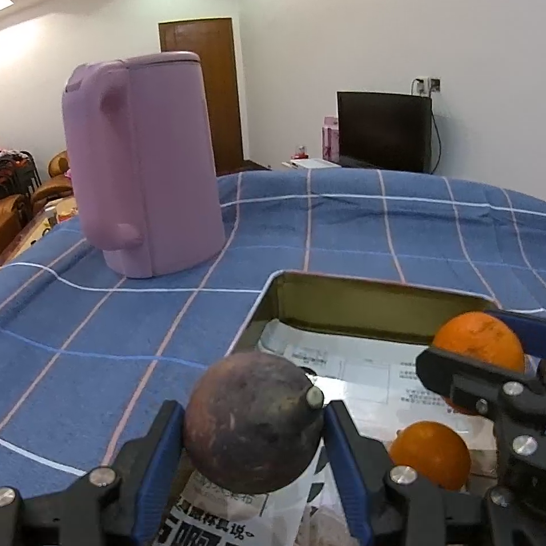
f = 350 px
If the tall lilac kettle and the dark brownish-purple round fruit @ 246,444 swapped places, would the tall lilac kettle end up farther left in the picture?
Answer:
No.
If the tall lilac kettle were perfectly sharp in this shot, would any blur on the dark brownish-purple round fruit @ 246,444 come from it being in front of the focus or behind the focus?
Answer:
In front of the focus.
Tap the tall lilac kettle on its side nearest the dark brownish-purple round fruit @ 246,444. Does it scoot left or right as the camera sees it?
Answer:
Left.
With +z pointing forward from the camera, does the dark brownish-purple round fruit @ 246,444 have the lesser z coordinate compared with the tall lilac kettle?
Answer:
Yes.
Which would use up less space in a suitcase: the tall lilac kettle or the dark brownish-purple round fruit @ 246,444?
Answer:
The dark brownish-purple round fruit.
